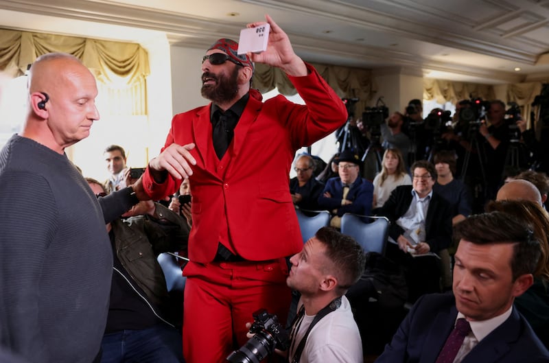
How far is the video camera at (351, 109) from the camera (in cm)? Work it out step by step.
Edge pixels: (348, 98), (348, 118)
Physical span: about 24.1 cm
Apparent span = 118 - 98 = 20 px
Focal length: about 450 px
Distance = focal length * physical span / apparent span = 450 * 24.1 / 20 = 542.2 cm
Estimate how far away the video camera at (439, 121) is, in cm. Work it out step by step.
Edge pixels: (424, 120), (451, 120)
Physical span: about 30.7 cm
Apparent span = 451 - 424 = 27 px
Distance = focal length * physical span / apparent span = 450 * 30.7 / 27 = 511.7 cm
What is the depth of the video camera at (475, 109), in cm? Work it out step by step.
Edge pixels: (459, 110), (488, 110)
Physical span: about 31.3 cm
Apparent span = 488 - 459 = 29 px
Distance = focal length * physical span / apparent span = 450 * 31.3 / 29 = 485.7 cm
